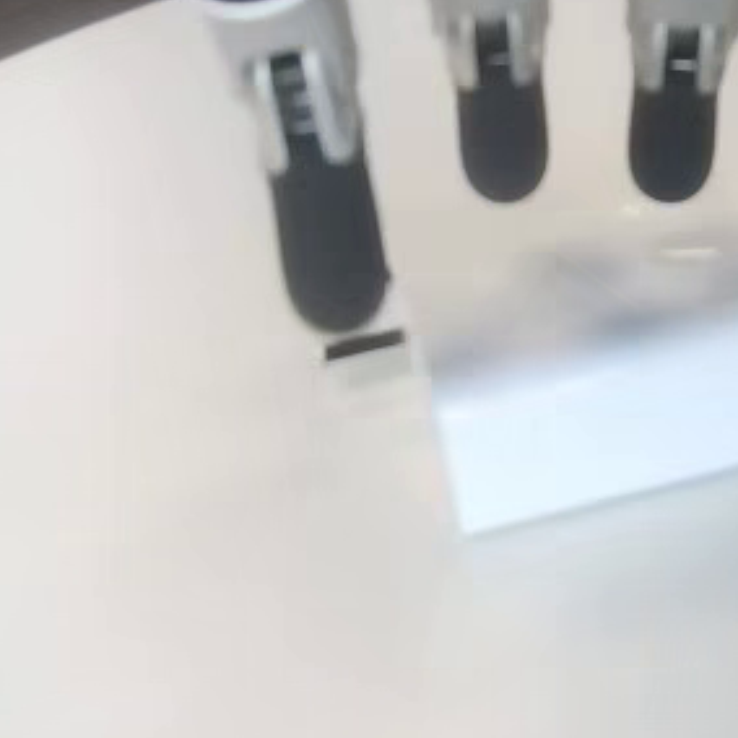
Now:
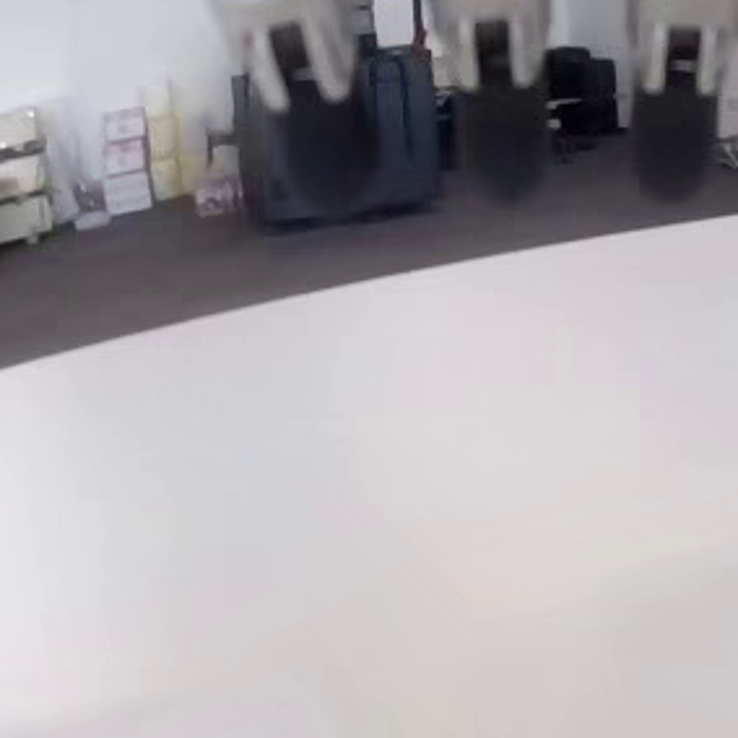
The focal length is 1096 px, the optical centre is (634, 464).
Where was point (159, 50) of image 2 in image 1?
out of view
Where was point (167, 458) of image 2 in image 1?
[406, 54]
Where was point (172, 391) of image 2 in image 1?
[382, 3]
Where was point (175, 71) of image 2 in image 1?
out of view
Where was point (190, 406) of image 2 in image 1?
[407, 14]
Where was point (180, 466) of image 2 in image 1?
[422, 59]
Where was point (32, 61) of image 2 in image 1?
out of view
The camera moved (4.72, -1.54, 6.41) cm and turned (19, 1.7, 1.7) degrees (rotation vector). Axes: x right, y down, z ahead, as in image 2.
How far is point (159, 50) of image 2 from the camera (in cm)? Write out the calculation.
Same point in image 1: out of view, so can't triangulate
Depth by eye: about 477.3 cm
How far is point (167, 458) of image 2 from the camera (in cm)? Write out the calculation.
Same point in image 1: (406, 54)
Lens distortion: too large to triangulate
Depth by eye: about 29.3 cm
